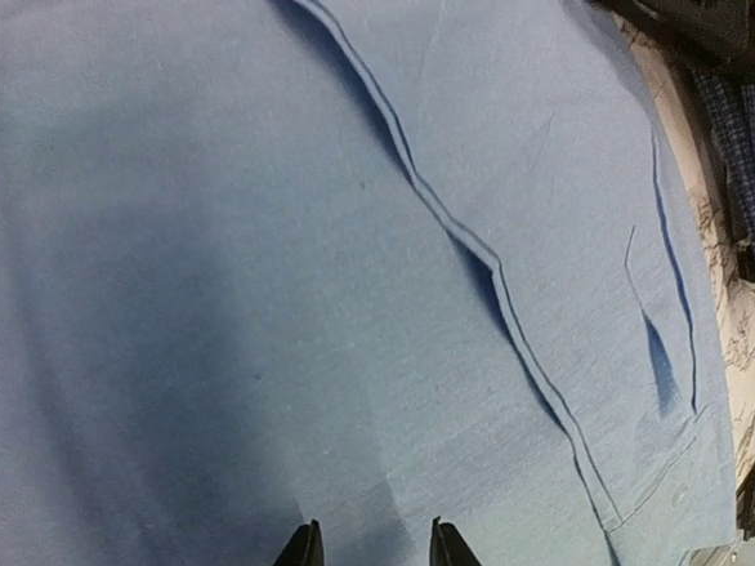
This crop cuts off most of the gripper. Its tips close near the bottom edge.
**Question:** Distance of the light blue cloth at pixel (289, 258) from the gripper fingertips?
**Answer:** Approximately 7.2 centimeters.

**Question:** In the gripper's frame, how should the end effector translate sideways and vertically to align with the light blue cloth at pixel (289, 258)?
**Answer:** 2.1 centimeters left, 5.7 centimeters up.

